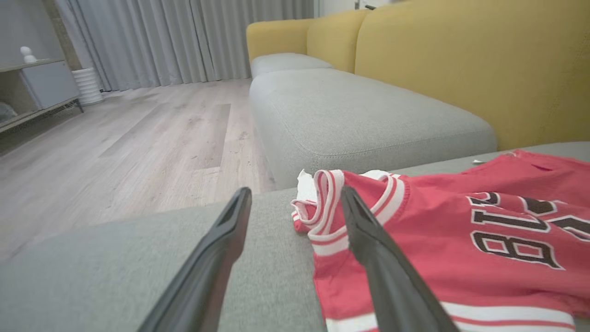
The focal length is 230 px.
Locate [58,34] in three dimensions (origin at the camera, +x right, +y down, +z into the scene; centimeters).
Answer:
(-228.5, -136.9, 202.2)

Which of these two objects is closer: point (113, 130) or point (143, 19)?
point (113, 130)

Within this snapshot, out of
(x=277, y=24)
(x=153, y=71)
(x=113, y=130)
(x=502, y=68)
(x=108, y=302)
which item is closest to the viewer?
(x=108, y=302)

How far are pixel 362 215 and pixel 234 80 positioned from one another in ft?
11.26

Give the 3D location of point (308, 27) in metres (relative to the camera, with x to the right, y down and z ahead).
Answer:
(0.144, -1.513, 2.272)

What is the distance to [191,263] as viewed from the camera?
66 millimetres

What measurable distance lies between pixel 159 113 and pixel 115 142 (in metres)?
0.62

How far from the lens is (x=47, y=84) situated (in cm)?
169.9

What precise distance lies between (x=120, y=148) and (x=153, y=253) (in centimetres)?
145.4

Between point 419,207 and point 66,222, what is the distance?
115.1cm

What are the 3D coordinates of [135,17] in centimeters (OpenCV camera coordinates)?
(-192.6, -191.5, 261.4)

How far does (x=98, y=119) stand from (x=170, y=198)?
163.4cm

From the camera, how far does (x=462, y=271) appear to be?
6.43 inches

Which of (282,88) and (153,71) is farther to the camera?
(153,71)

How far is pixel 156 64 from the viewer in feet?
9.56

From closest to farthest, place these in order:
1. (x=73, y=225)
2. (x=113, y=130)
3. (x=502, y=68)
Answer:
1. (x=502, y=68)
2. (x=73, y=225)
3. (x=113, y=130)

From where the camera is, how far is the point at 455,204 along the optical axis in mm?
188

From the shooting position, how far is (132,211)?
0.84 metres

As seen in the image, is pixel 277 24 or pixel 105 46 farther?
pixel 105 46

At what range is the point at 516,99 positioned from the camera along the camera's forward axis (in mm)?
551

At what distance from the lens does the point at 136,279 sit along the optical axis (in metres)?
0.20

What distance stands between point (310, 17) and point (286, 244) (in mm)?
3586

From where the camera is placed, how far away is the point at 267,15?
290.2cm
